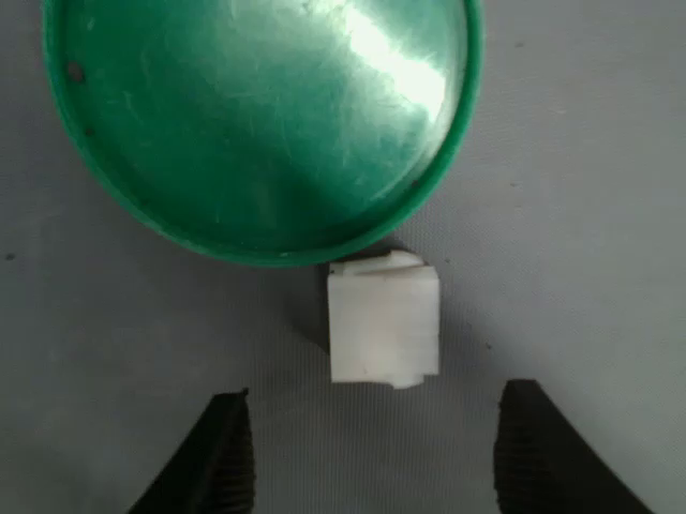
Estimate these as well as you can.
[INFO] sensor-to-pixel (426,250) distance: 15 centimetres
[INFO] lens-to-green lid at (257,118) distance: 14 centimetres
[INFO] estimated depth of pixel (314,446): 17 centimetres
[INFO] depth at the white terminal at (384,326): 14 centimetres
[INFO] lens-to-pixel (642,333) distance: 16 centimetres
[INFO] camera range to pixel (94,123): 14 centimetres
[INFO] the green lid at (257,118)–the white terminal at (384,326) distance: 5 centimetres
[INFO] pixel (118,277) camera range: 15 centimetres
